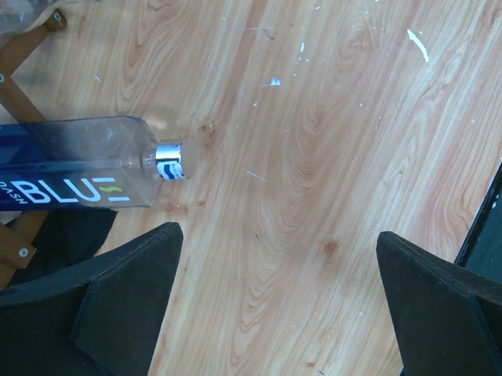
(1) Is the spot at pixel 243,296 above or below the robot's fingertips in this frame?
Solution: below
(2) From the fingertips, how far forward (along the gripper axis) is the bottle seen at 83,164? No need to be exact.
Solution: 10 cm
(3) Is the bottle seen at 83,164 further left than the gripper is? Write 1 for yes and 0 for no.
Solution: 1
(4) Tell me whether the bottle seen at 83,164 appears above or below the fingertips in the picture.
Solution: above
